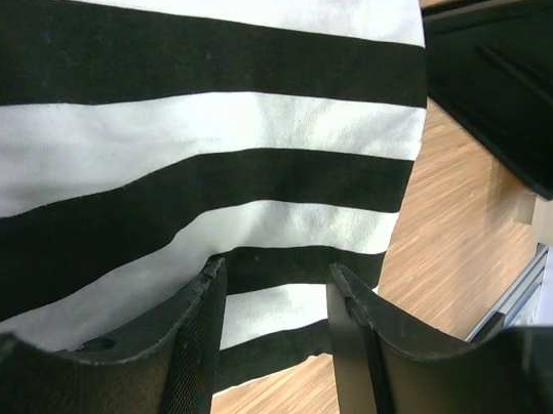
What's the depth to point 448,69? Answer: 13.8 centimeters
How far is point 88,231 from where the picture was taken? Answer: 10.3 centimeters
In three-dimensional space, how far apart are point 65,36 and point 448,69? Answer: 11.7 centimeters
More than 20 centimeters between the camera and point 65,36? (Y/N) Answer: N
Measure point 360,44 to point 308,134, straight line. Answer: 3.4 centimeters
Camera-to-point 308,134 range? Answer: 13.6 centimeters
